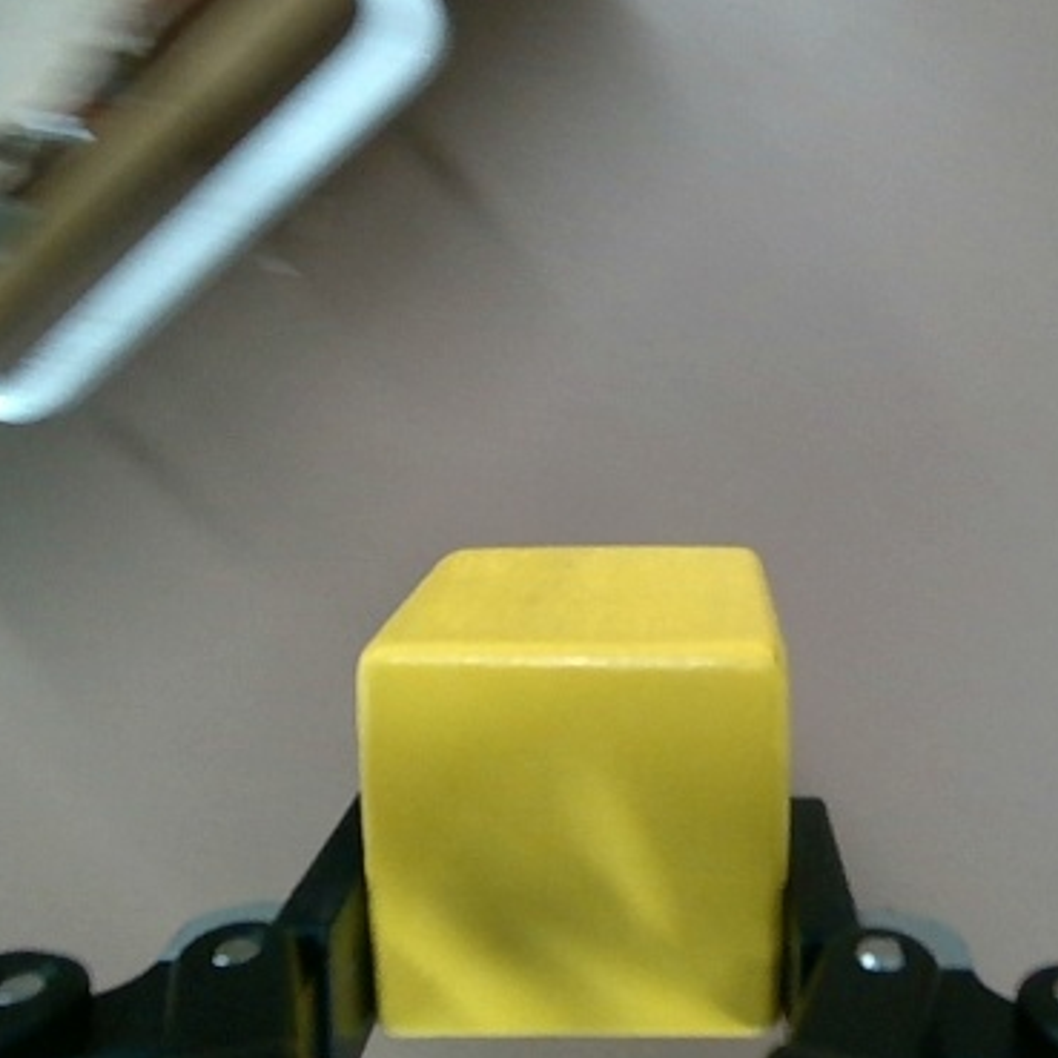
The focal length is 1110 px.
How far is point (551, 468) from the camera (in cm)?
44.7
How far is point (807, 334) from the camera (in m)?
0.438
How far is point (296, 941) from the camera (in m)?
0.119
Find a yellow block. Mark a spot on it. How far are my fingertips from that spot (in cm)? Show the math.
Where the fingertips would meet: pixel (596, 858), depth ~ 16.4 cm
Yellow block: pixel (572, 778), depth ~ 13.2 cm
Ahead = object depth - fingertip depth = 13.2 - 16.4 = -3.2 cm
Right of the fingertips ~ -0.1 cm
Down from the fingertips ~ -2.1 cm
Distance = sqrt(ahead**2 + right**2 + down**2) = sqrt((-3.2)**2 + (-0.1)**2 + (-2.1)**2) = 3.8 cm
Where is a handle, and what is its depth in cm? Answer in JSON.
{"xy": [207, 193], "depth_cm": 29.3}
